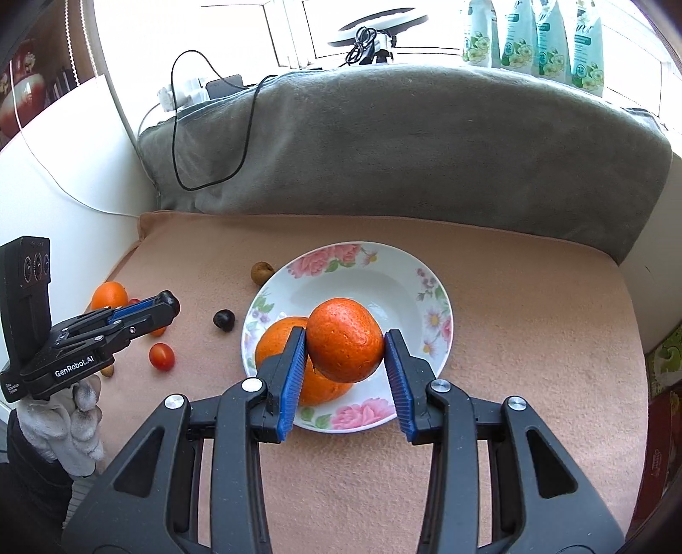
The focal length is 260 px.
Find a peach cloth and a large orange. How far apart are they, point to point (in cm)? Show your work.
Peach cloth: at (545, 327), depth ≈ 18.6 cm
Large orange: at (344, 339), depth ≈ 10.5 cm
Difference across the image ≈ 19.0 cm
Depth difference = 18.6 - 10.5 = 8.1 cm
Total distance = sqrt(difference across the image^2 + depth difference^2) = sqrt(19.0^2 + 8.1^2) = 20.7 cm
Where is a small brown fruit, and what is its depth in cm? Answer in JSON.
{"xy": [261, 272], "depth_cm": 28.0}
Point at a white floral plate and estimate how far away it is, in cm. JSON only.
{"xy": [403, 295], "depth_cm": 23.2}
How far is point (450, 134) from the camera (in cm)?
20.4
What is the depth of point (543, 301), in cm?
20.2
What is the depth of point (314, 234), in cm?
32.5
